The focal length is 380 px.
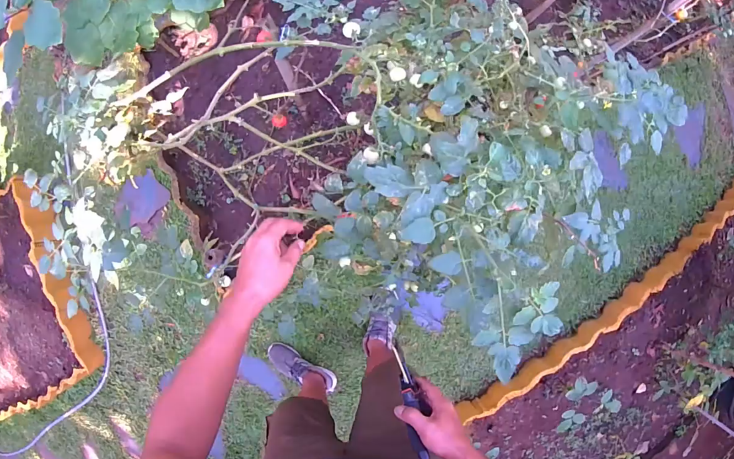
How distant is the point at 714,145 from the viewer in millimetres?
1454

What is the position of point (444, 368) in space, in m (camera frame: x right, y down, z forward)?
(0.288, 0.533, 1.346)

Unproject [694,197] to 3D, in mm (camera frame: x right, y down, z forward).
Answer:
(1742, -157, 1440)

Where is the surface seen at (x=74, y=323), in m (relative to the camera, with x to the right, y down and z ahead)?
(-1.273, 0.417, 1.235)

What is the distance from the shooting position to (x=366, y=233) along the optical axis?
62.3cm

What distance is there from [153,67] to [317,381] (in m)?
1.280

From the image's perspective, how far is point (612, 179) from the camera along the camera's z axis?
136.0 centimetres

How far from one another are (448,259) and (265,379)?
114.4cm

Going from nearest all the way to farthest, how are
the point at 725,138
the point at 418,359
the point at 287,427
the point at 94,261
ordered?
the point at 94,261 < the point at 287,427 < the point at 418,359 < the point at 725,138

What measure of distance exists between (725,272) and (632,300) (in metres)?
0.805

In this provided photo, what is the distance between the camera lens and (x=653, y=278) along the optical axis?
1.337 m

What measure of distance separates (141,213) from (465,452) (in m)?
1.443

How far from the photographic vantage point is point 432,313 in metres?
1.344

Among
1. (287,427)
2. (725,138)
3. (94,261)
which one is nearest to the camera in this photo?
(94,261)

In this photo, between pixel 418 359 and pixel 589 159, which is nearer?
pixel 589 159

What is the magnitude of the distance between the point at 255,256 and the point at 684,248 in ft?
6.106

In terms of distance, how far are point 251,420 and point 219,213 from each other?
845 mm

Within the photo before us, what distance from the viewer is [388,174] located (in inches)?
16.35

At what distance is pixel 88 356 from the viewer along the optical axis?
1.295 meters

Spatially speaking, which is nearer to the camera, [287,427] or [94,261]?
[94,261]

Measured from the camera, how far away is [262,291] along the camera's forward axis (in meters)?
0.472

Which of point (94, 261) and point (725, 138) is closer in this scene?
point (94, 261)

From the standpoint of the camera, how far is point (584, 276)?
54.75 inches
